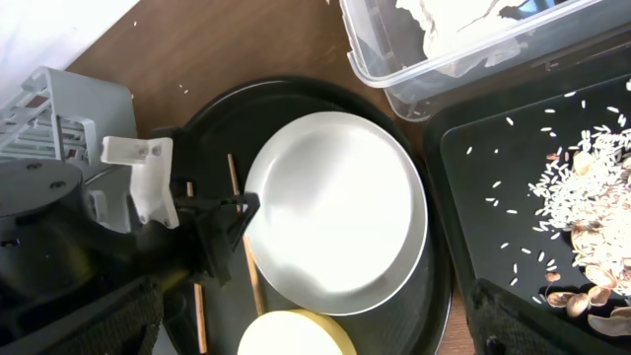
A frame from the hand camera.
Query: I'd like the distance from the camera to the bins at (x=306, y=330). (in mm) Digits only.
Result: 287
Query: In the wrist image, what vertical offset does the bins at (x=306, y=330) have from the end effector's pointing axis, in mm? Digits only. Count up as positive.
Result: -174
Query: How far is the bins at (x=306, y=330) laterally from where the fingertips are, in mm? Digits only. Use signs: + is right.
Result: -6
